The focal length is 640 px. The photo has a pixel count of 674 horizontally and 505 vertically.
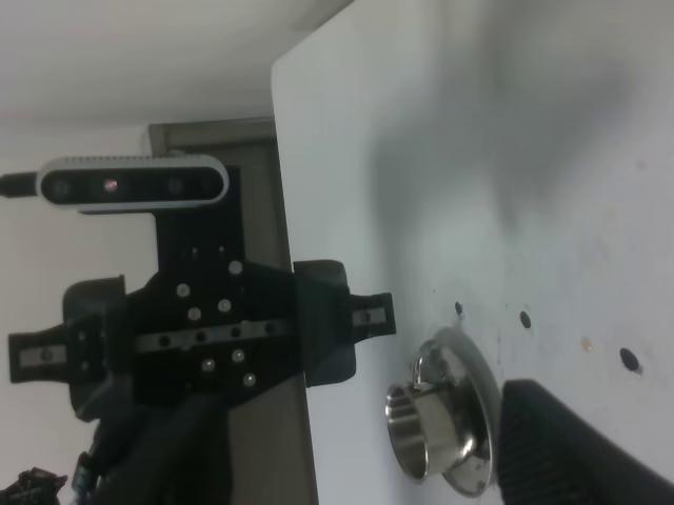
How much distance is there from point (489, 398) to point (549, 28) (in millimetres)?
186

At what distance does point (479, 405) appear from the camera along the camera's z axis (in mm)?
341

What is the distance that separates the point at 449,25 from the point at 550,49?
8.4cm

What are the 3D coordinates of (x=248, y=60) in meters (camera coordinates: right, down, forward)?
(-0.116, -0.244, 0.812)

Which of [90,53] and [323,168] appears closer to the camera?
[323,168]

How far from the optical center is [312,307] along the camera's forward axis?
0.775 ft

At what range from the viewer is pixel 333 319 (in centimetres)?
23.8

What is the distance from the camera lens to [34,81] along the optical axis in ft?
2.653

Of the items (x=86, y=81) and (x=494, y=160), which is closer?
(x=494, y=160)

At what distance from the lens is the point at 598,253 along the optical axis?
9.84 inches

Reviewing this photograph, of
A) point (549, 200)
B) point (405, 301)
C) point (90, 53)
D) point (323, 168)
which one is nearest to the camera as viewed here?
point (549, 200)

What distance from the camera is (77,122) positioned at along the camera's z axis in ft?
3.708

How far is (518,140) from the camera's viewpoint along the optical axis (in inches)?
11.32

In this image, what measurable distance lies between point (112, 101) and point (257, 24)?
17.38 inches

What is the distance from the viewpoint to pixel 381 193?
443mm

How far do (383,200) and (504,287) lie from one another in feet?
0.483

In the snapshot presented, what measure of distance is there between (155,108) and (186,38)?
0.476 metres

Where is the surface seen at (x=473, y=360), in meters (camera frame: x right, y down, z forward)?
(0.074, 0.059, 0.355)

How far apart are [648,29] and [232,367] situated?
0.598 ft

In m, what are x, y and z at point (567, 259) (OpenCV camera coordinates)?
(0.094, 0.002, 0.268)

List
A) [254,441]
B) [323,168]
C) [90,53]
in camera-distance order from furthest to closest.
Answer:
[254,441]
[90,53]
[323,168]

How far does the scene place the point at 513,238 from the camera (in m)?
0.302

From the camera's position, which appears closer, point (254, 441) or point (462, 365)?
point (462, 365)
